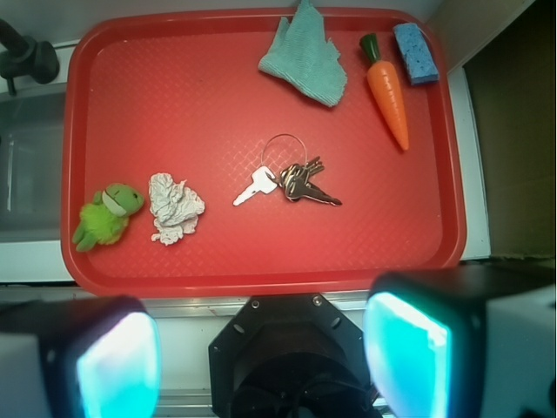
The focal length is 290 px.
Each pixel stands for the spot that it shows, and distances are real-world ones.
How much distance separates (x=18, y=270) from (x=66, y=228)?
0.280ft

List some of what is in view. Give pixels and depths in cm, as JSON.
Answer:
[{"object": "silver keys", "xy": [291, 182], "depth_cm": 29.0}]

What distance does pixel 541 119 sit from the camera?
22.2cm

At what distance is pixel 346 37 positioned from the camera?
31.0cm

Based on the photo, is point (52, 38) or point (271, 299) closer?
point (271, 299)

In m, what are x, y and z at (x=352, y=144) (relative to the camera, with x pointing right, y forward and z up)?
(0.092, 0.300, 0.073)

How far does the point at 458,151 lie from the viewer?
290mm

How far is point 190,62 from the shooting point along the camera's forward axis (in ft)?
1.01

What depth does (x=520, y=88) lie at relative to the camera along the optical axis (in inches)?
9.42

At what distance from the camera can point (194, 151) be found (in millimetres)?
300

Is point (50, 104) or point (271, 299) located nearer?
point (271, 299)

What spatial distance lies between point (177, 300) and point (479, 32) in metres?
0.38

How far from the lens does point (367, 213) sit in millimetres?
294

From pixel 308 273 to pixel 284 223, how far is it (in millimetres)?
56

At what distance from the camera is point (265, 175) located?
295 millimetres

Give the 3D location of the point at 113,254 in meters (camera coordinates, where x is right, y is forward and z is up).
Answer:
(-0.157, 0.293, -0.043)

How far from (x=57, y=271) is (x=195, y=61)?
27.3cm
